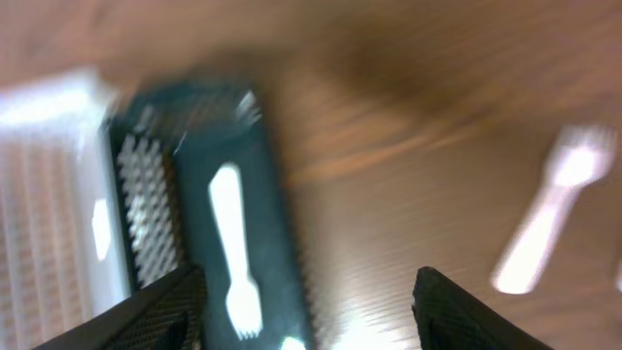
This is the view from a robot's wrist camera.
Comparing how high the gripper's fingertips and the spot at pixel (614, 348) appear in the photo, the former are higher.
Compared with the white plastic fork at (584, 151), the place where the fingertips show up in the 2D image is lower.
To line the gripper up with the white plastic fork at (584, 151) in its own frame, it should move 242 mm to the right and 25 mm down.
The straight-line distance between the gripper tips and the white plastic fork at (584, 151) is 308 mm.
